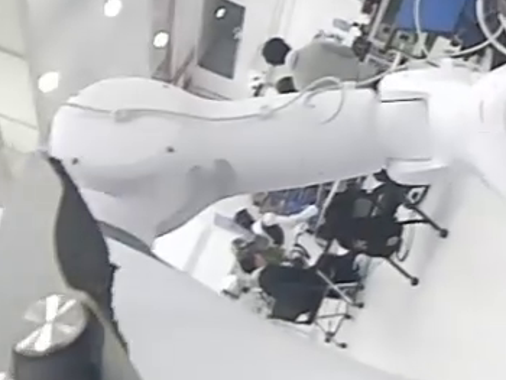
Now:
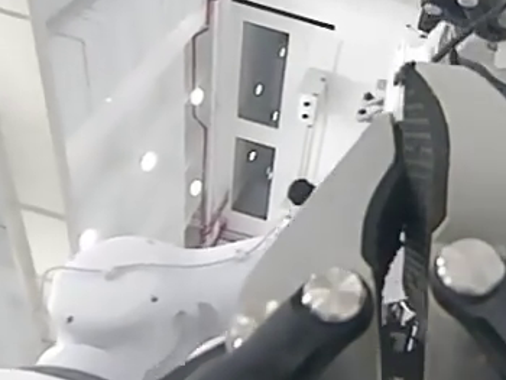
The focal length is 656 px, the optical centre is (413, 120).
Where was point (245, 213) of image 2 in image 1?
[210, 70]
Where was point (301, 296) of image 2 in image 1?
moved
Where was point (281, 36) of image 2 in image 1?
out of view
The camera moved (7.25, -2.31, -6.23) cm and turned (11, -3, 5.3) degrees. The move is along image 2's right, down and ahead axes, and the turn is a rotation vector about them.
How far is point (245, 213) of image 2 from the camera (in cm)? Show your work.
Match in image 1: (210, 70)
Lens distortion: small
Without the rotation = (210, 70) rotated by (-11, 3, -5.3) degrees = (248, 213)
Disparity in x = 248 − 245 = 3 px, too small to triangulate
Estimated depth ≈ 615.1 cm
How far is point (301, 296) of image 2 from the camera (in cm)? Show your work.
Match in image 1: it moved, so can't triangulate
Estimated depth ≈ 8.4 cm
